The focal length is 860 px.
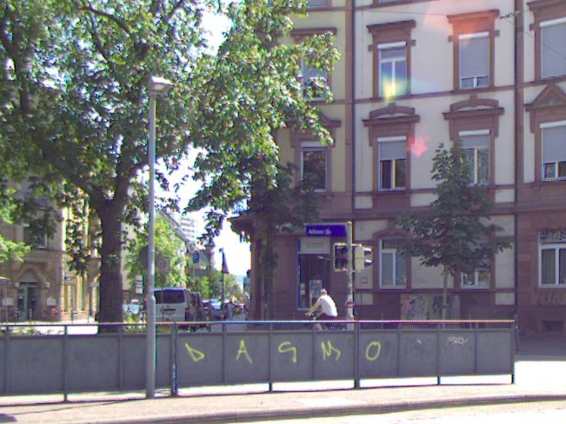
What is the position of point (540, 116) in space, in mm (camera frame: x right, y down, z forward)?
(9394, -3339, 30756)

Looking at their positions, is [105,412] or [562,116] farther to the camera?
[562,116]

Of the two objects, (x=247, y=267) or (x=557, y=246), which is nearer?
(x=557, y=246)

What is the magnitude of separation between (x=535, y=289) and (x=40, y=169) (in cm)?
1781

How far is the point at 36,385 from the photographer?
11.1m

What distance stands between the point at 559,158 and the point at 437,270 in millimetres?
6511

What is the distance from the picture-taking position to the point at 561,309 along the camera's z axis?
29.5 meters

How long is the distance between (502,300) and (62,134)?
723 inches

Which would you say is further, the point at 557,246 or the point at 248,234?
the point at 248,234

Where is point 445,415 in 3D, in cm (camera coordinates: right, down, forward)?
(198, 238, 1012)

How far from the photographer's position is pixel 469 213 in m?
28.2

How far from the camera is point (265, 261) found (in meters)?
31.3

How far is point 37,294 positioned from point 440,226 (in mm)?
45864

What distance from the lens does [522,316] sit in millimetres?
30506

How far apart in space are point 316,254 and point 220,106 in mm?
26210

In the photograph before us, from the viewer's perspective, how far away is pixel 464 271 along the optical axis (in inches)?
1289

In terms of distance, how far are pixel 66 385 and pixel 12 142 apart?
923cm

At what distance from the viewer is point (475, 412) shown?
10425 millimetres

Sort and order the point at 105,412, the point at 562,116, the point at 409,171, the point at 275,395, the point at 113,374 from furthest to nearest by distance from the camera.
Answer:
1. the point at 409,171
2. the point at 562,116
3. the point at 113,374
4. the point at 275,395
5. the point at 105,412

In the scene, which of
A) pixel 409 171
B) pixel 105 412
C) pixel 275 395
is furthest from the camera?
pixel 409 171

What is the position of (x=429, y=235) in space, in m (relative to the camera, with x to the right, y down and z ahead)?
(5.70, 0.85, 32.74)

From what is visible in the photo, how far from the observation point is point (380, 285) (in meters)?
33.5

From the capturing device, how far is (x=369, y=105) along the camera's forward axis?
34.3 m
